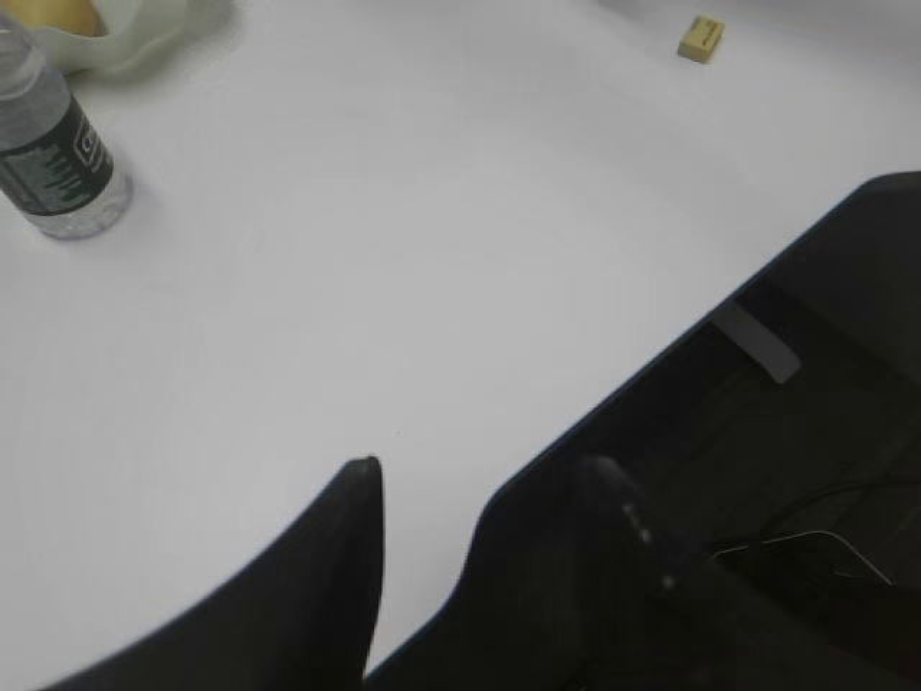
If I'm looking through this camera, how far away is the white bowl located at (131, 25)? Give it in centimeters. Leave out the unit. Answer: 46.1
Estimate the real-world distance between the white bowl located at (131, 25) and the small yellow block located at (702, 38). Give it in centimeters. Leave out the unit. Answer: 37.7
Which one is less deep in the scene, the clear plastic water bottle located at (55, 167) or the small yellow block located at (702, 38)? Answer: clear plastic water bottle
